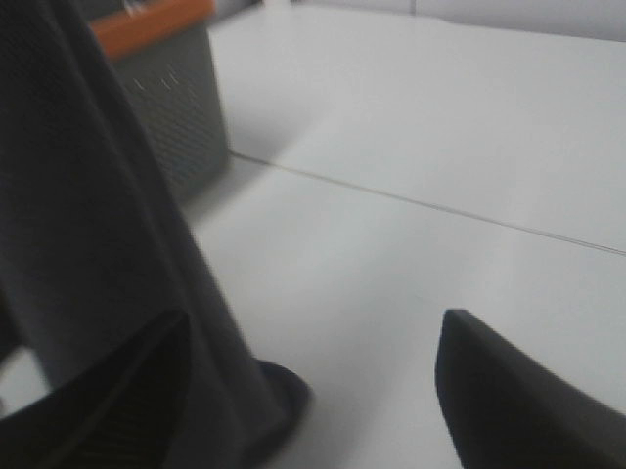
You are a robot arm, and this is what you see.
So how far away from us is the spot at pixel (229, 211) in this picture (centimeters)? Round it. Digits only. 46
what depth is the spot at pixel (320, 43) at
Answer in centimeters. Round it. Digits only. 83
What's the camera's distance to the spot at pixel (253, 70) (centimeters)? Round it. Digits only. 74
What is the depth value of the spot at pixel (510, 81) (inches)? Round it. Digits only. 26
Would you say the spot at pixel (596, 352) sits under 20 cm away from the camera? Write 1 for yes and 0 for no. 0
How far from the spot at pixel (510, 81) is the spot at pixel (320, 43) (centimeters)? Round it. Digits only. 32
